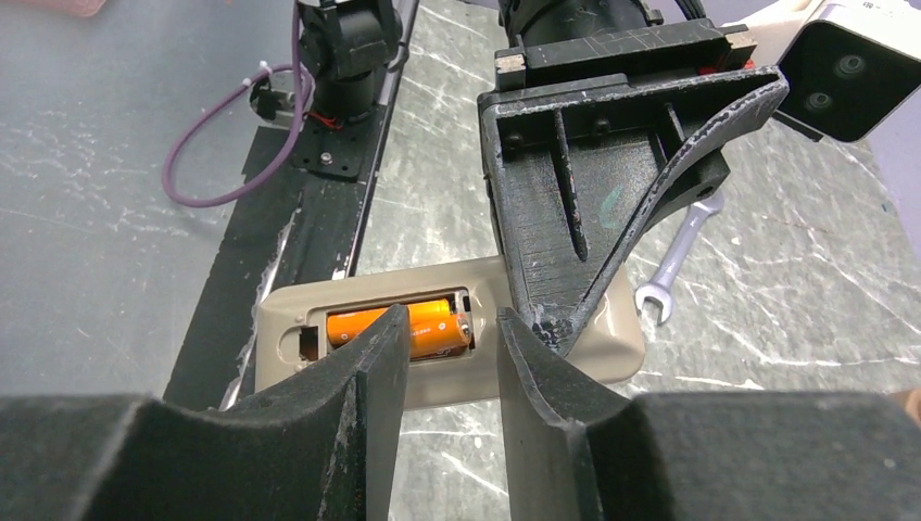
Sideways move to line up with the silver wrench, please. right 0.204 m
Determine the left-right offset of the battery at column 439, row 337 from the fingertips. left 0.004 m
